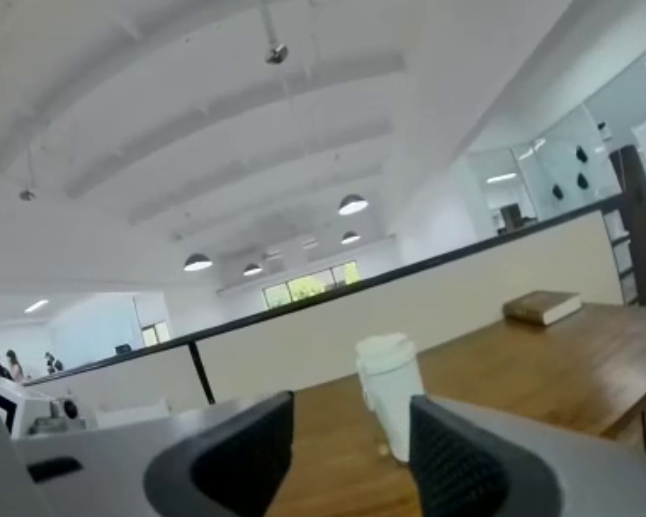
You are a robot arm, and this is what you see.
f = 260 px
1. Is the spot at pixel (480, 322) at a shallower depth than the bottle @ (391, 392)?
no
2. How far is the spot at pixel (284, 281) from where the picture was taken? Roughly is fine.
5.9 m
3. Depth reading at the spot at pixel (388, 131)? Roughly is fine.
4.1 m
4. Depth ordering question: the spot at pixel (356, 310) in front of the spot at pixel (237, 204) relative to the camera?
yes
5. Does the camera see the spot at pixel (498, 111) at a greater distance than the spot at pixel (141, 155)?
no
6. Using depth, how far is the spot at pixel (356, 310) from the bottle @ (391, 392)? Roughly is fine.
0.5 m
7. Please determine how far apart the spot at pixel (237, 204) and the spot at pixel (480, 322) are. Roughly is fine.
5.1 m
